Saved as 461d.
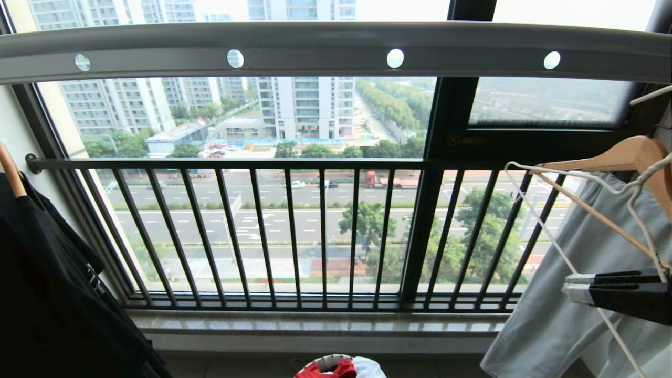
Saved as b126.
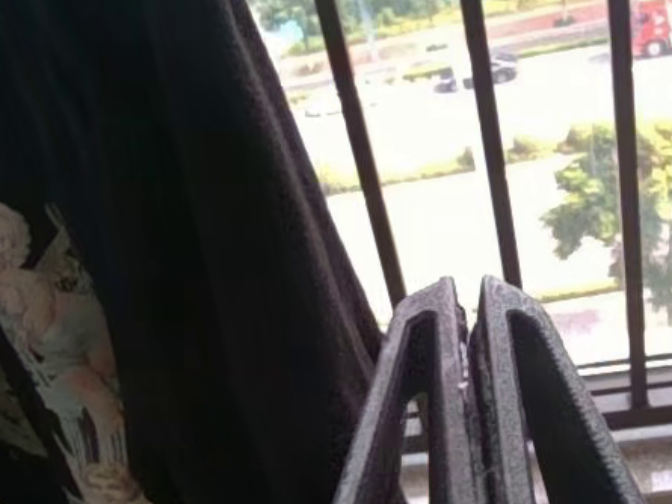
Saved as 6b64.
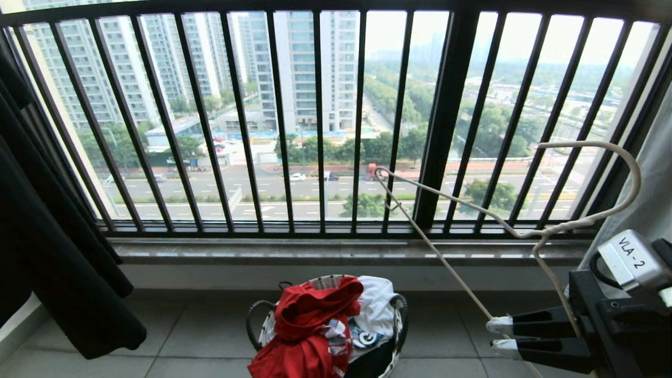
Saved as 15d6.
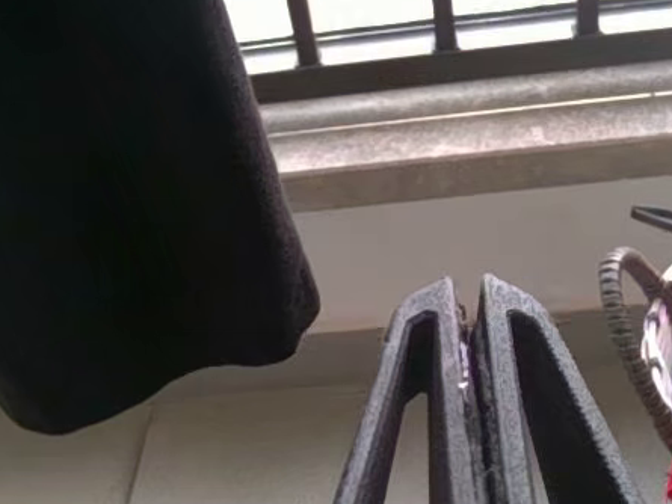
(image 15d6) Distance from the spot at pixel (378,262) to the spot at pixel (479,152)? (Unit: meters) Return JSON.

{"result_m": 0.154}

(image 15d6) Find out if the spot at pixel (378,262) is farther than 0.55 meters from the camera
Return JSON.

{"result": true}

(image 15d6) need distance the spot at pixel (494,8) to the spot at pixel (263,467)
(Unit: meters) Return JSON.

{"result_m": 0.505}

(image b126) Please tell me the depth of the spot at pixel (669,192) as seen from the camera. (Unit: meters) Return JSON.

{"result_m": 1.025}

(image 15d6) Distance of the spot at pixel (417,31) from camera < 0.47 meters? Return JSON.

{"result": false}

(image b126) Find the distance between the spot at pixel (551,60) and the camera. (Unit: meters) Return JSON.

{"result_m": 0.941}

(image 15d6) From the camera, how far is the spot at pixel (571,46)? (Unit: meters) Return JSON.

{"result_m": 0.906}

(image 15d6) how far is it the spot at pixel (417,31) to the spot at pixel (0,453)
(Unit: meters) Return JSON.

{"result_m": 0.636}

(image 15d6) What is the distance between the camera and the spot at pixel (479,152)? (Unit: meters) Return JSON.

{"result_m": 0.881}

